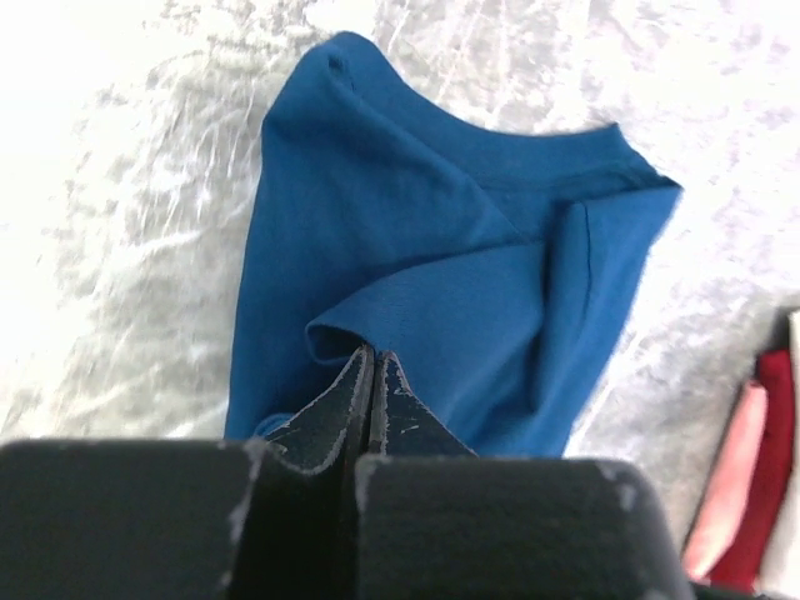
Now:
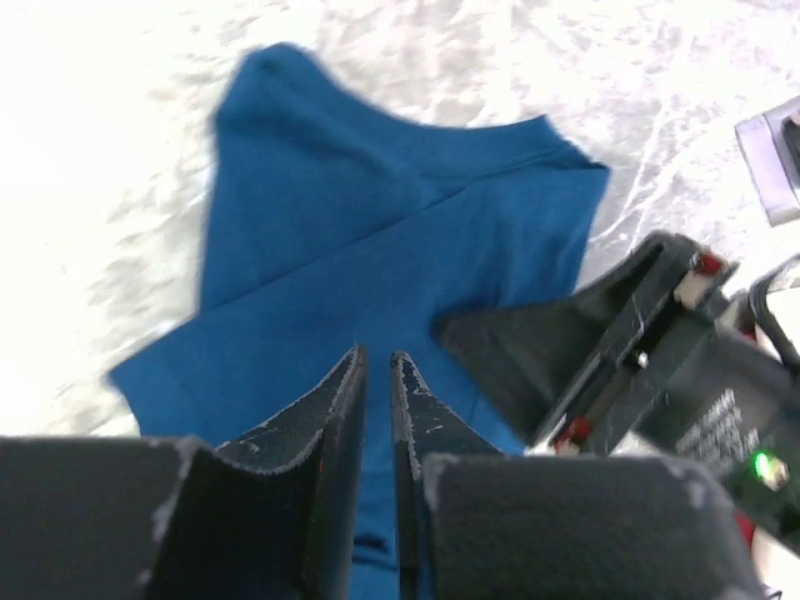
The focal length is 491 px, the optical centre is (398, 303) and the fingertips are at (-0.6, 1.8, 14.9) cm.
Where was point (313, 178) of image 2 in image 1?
[368, 192]
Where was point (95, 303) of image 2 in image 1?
[118, 326]
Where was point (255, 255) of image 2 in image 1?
[297, 277]
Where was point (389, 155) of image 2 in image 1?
[452, 166]
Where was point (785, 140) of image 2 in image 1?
out of view
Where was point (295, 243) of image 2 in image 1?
[344, 263]
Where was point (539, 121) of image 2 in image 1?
[609, 132]
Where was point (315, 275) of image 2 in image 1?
[363, 300]
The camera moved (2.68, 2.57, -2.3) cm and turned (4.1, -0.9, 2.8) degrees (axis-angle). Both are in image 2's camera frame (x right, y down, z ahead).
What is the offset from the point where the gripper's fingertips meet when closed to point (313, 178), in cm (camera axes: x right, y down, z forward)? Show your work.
In image 1: (368, 192)
Lens distortion: small
Without the rotation = (368, 192) rotated by (-4.1, 0.9, -2.8) degrees = (372, 230)
Shift in x = 372 - 313 = 59 px
Pixels from centre = 372 - 398 = -26 px
Depth = (focal length · move right - pixels from centre · move ahead) / shift = (491 · 2.68 - (-26) · (-2.3)) / 59 = (1315.88 - 59.8) / 59 = 1256.08 / 59 = 21.3 cm
Right of the camera = (x - centre x) · depth / focal length = (313 - 398) · 21.3 / 491 = -3.7 cm
Down from the camera = (y - centre y) · depth / focal length = (178 - 303) · 21.3 / 491 = -5.4 cm
From the fingertips = (right, down, depth) - fingertips = (-3.7, -5.4, 21.3) - (-0.6, 1.8, 14.9) = (-3.1, -7.2, 6.4) cm
Between the fingers? no
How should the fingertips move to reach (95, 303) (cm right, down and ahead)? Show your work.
In image 1: (118, 326)
Lens distortion: small
Without the rotation = (118, 326) rotated by (-4.1, 0.9, -2.8) degrees = (129, 375)
Shift in y = 375 - 303 = 72 px
Pixels from centre = 375 - 303 = 72 px
Depth = (focal length · move down - pixels from centre · move ahead) / shift = (491 · 2.57 - 72 · (-2.3)) / 72 = (1261.87 - (-165.6)) / 72 = 1427.47 / 72 = 19.8 cm
Right of the camera = (x - centre x) · depth / focal length = (95 - 398) · 19.8 / 491 = -12.2 cm
Down from the camera = (y - centre y) · depth / focal length = (303 - 303) · 19.8 / 491 = 0.0 cm
From the fingertips = (right, down, depth) - fingertips = (-12.2, 0.0, 19.8) - (-0.6, 1.8, 14.9) = (-11.6, -1.8, 4.9) cm
Between the fingers? no
